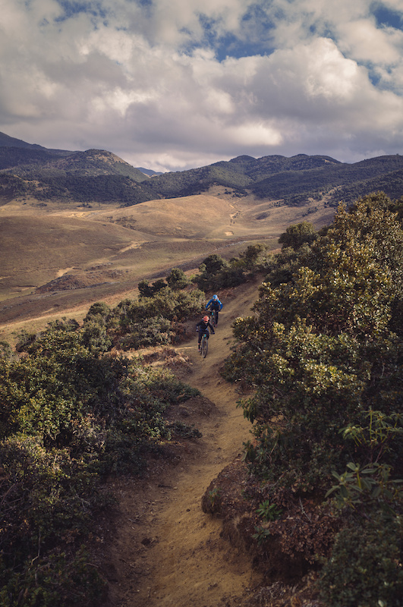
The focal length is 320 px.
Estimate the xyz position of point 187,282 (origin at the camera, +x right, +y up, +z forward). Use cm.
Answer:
(-132, 191, 2930)

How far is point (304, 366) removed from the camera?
4.49 metres

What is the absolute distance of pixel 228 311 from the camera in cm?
2002

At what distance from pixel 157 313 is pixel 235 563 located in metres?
15.5

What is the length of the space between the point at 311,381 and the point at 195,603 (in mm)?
3048

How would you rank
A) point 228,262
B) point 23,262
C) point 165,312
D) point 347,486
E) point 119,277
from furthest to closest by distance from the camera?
1. point 23,262
2. point 119,277
3. point 228,262
4. point 165,312
5. point 347,486

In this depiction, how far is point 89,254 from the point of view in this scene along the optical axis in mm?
67312

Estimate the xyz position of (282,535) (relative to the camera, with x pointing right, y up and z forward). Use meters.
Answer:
(0.98, -2.79, 3.85)

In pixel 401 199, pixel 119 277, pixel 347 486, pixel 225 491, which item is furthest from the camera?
pixel 119 277

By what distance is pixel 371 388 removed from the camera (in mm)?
4676

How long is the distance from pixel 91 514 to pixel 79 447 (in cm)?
136

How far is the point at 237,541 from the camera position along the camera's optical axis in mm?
4453

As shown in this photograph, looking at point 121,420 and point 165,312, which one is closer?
point 121,420

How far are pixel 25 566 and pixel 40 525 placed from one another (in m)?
0.50

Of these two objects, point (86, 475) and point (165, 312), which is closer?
point (86, 475)

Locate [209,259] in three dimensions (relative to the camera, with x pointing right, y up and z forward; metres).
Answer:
(0.78, 4.46, 32.78)

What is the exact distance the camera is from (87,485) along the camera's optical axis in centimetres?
516

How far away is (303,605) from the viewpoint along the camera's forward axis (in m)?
2.91

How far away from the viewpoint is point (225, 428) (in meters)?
8.70

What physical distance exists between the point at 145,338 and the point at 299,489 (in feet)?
40.2

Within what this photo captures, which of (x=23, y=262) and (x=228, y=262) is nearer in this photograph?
(x=228, y=262)

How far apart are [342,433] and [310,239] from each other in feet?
88.1

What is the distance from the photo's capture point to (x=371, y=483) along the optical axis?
3137 mm
